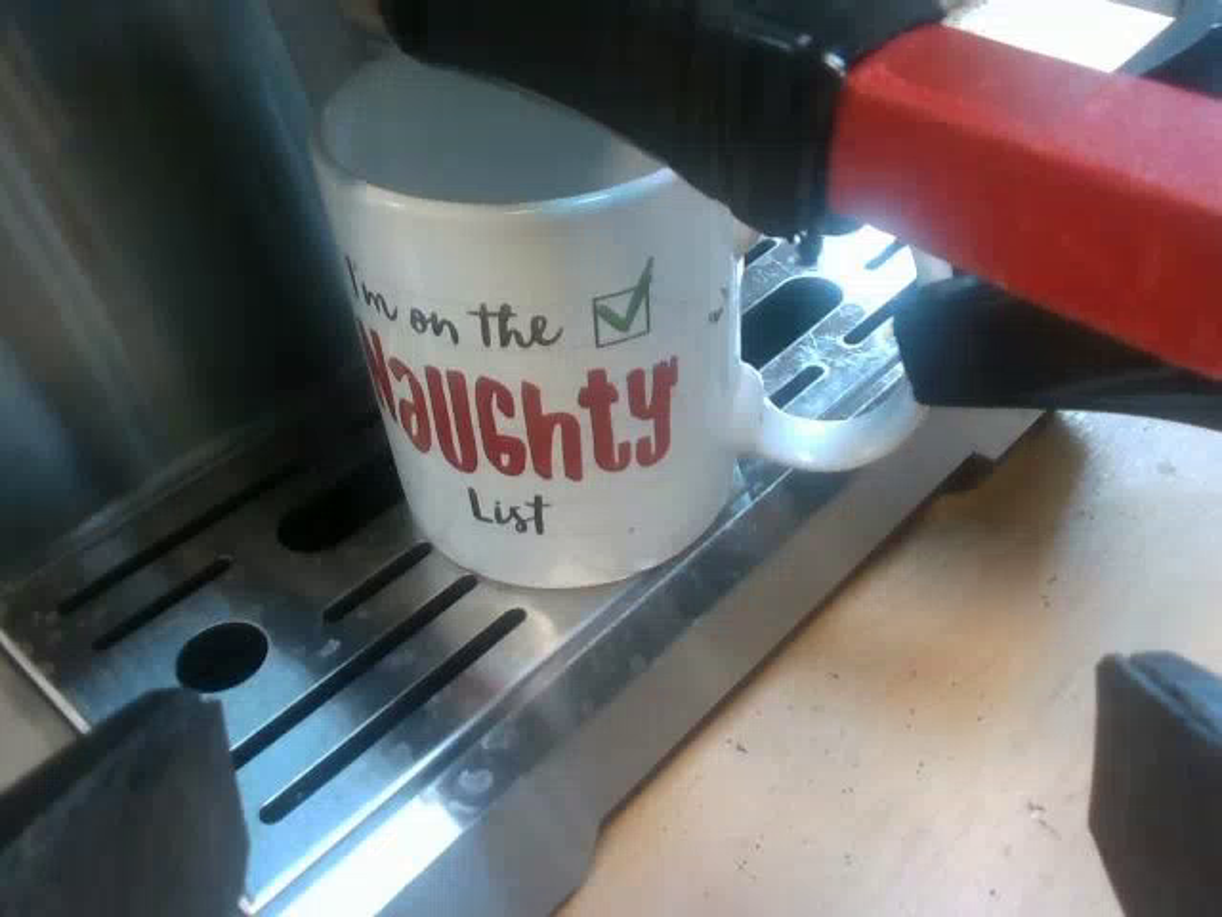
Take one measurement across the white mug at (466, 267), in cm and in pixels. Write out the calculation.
Physical size ≈ 12.1 cm
Edge pixels: (319, 124), (718, 511)
Size in the image = √((718 - 319)² + (511 - 124)²) = 556 px
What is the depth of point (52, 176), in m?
0.230
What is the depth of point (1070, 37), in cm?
58.4
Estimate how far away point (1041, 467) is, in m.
0.361
